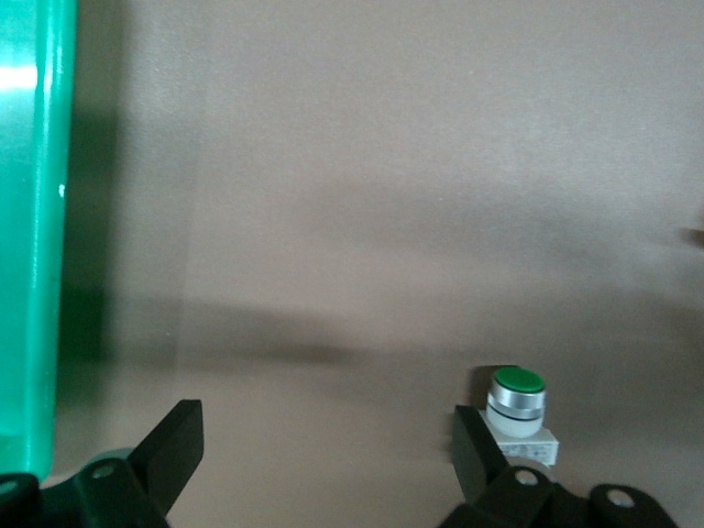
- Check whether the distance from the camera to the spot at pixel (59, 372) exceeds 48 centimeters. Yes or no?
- No
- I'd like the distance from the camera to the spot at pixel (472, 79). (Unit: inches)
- Approx. 7.6 inches
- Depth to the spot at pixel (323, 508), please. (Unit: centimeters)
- Approx. 24.7 centimeters
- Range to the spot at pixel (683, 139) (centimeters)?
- Approx. 20.8 centimeters
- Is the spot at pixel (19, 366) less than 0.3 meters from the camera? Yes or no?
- Yes
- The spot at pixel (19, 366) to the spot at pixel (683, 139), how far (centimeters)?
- Approx. 34.5 centimeters
